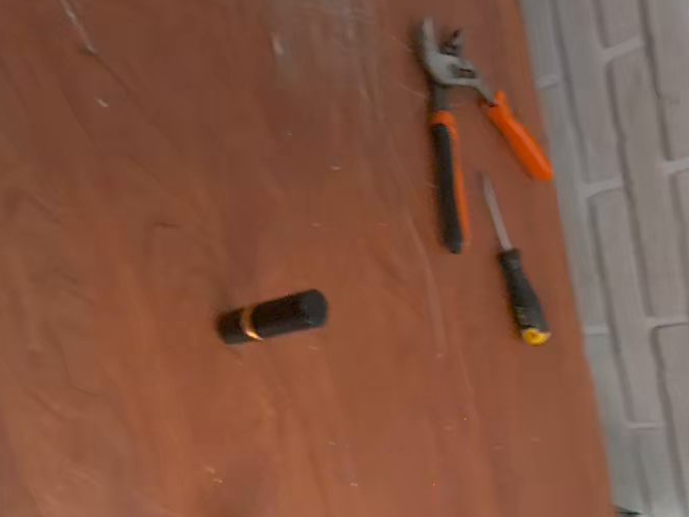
[INFO] depth to the spot at (670, 420): 74cm
[INFO] camera depth of the spot at (91, 84): 41cm
[INFO] farther one between the spot at (583, 244) and the spot at (300, 201): The spot at (583, 244)
[INFO] spatial distance the spot at (84, 22) to the spot at (670, 420): 67cm
[INFO] closer to viewer the spot at (498, 508) vs the spot at (538, 18): The spot at (498, 508)
[INFO] the spot at (84, 22) camera range: 42cm
